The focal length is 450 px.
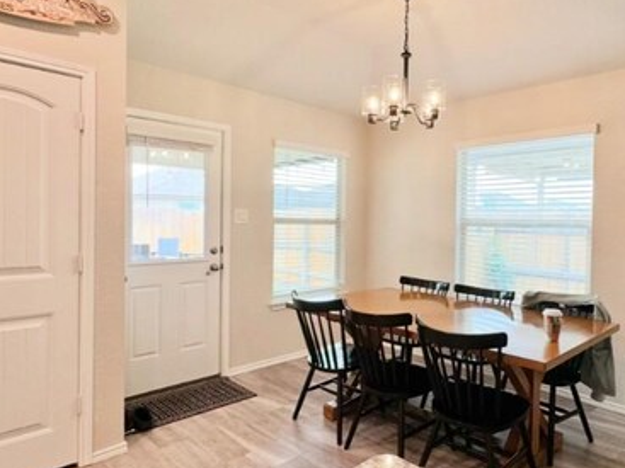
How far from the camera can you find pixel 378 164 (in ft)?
16.1

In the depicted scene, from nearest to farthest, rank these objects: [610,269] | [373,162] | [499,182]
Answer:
[610,269], [499,182], [373,162]

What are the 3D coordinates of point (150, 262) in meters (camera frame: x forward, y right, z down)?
(3.72, -1.20, 0.22)

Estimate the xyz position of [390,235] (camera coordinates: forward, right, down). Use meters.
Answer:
(4.78, 0.87, 0.02)

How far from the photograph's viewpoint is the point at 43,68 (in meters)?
2.46

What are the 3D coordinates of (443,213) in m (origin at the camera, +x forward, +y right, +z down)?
(4.25, 1.30, -0.20)

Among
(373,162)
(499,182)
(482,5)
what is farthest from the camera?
(373,162)

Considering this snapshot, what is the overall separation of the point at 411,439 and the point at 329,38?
107 inches

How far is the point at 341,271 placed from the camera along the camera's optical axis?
4.90 meters

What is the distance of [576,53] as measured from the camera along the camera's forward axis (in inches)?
114

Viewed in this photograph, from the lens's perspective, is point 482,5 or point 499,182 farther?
point 499,182

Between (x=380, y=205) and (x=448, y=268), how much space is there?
1094 millimetres

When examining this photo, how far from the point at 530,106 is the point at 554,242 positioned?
1.17 m

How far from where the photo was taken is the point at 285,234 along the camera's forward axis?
4.49m

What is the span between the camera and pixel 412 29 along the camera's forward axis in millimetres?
2906

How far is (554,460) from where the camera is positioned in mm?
2462

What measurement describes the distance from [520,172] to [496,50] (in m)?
1.14

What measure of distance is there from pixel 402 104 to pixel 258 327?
2.57 metres

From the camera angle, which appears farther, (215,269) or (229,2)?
(215,269)

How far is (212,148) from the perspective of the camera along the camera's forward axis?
12.9 ft

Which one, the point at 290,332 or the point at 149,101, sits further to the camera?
the point at 290,332

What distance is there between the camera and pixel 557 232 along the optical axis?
11.4ft

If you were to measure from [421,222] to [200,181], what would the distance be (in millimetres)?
2113
